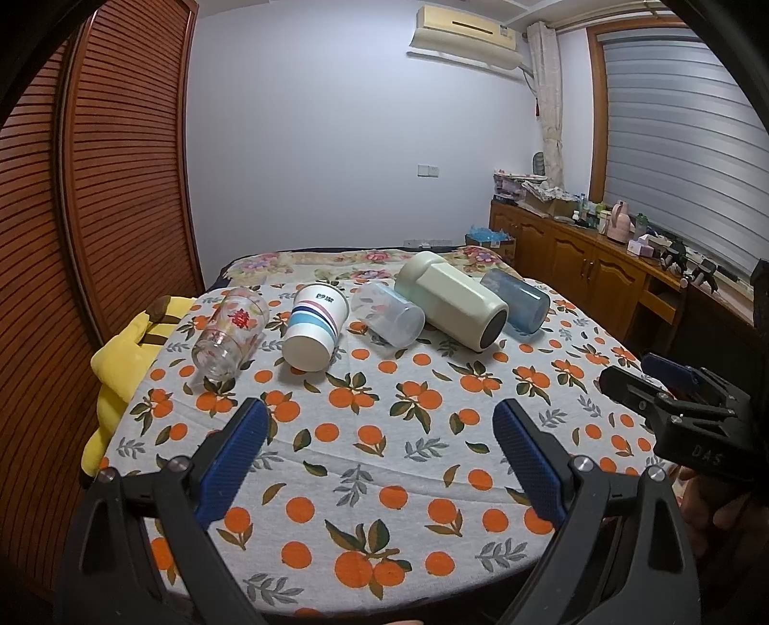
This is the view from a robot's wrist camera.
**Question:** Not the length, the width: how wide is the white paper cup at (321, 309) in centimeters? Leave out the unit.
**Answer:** 5

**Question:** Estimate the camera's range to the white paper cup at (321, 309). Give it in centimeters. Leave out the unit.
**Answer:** 31

